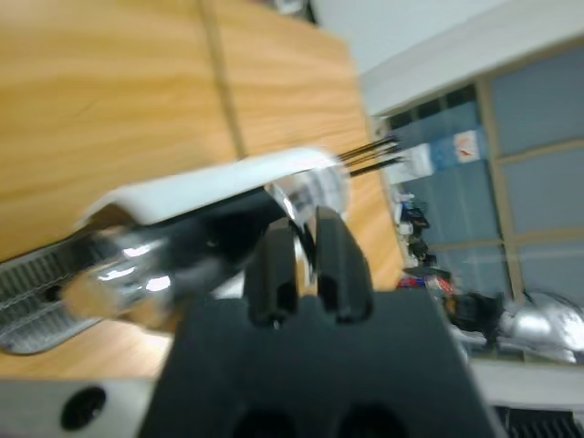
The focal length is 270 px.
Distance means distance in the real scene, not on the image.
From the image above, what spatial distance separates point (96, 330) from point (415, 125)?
2.57 meters

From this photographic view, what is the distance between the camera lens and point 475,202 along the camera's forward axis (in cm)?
226.2

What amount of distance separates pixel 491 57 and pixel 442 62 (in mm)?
272

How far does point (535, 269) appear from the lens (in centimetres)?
218.9

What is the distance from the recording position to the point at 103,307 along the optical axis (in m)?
0.15

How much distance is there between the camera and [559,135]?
183.3 cm

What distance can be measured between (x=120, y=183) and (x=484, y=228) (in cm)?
266.6

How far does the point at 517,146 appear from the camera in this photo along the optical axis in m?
1.98

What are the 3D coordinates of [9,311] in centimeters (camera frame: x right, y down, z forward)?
(-24.1, 6.3, 21.8)

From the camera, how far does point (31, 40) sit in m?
0.26

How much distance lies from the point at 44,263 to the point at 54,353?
0.09m

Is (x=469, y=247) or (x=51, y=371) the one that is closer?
(x=51, y=371)

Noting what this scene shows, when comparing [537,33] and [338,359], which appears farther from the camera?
[537,33]

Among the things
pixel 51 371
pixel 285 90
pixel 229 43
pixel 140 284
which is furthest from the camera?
pixel 285 90

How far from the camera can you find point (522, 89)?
1860mm

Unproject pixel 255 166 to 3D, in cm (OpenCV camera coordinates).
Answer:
(-3.3, -5.5, 21.2)

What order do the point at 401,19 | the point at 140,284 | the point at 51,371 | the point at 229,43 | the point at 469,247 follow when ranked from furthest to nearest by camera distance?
the point at 469,247
the point at 401,19
the point at 229,43
the point at 51,371
the point at 140,284

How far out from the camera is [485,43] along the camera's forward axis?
5.157 ft

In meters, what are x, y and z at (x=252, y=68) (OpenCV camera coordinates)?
(-0.088, -0.323, 0.521)

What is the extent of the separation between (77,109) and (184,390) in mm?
373

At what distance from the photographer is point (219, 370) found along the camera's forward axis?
47 millimetres

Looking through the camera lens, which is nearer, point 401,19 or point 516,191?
point 401,19

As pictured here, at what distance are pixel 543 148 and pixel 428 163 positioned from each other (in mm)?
760
